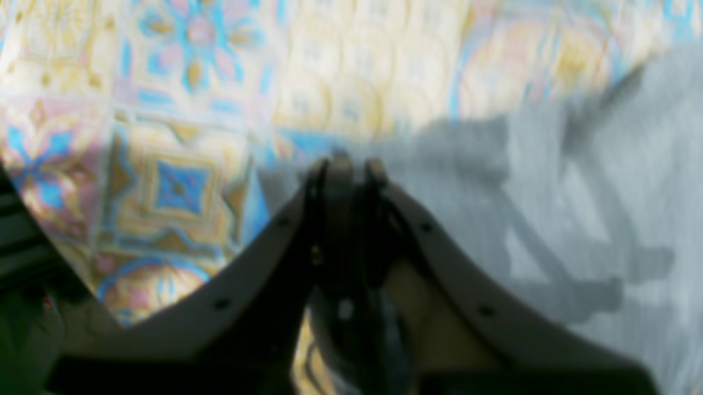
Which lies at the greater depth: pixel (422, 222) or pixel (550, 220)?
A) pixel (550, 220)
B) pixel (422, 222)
A)
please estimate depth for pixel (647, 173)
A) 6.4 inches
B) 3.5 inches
A)
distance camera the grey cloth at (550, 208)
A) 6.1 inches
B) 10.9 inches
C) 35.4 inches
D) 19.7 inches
A)
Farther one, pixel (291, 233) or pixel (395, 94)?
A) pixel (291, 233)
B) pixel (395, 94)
B)
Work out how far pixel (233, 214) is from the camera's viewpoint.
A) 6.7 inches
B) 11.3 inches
A)
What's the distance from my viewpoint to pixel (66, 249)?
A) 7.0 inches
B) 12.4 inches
A)
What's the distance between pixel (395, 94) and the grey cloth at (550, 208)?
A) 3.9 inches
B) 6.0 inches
A)
